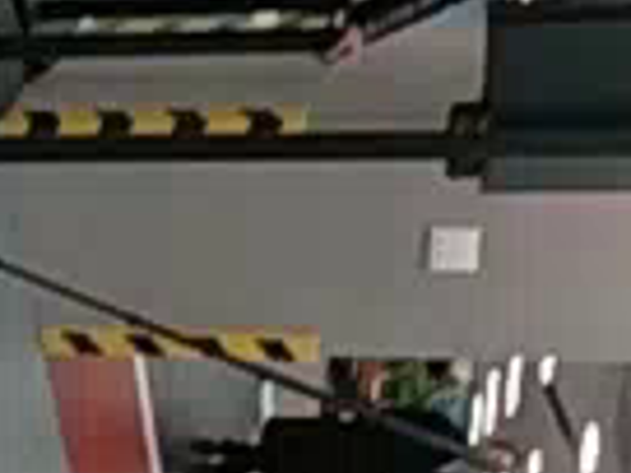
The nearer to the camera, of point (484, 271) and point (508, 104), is point (508, 104).
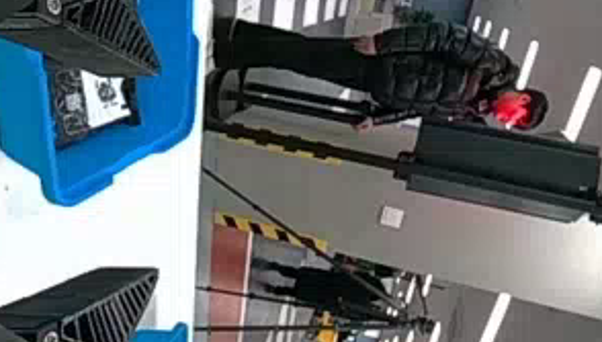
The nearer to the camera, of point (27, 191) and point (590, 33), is point (27, 191).
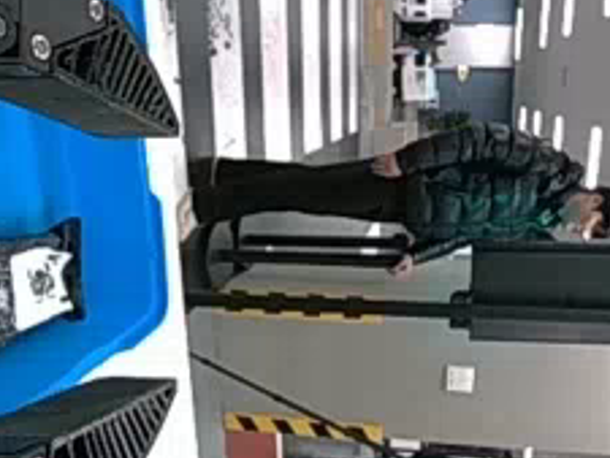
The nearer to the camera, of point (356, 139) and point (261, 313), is point (261, 313).
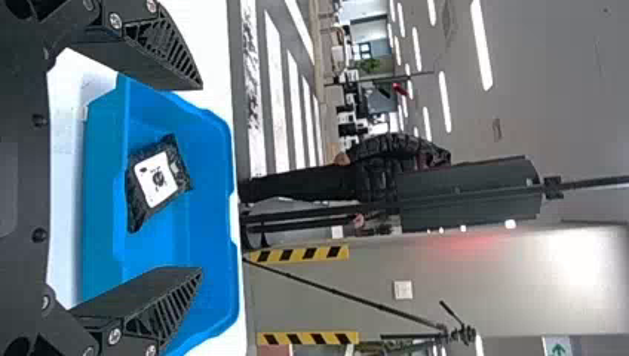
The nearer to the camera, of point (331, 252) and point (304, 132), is point (331, 252).
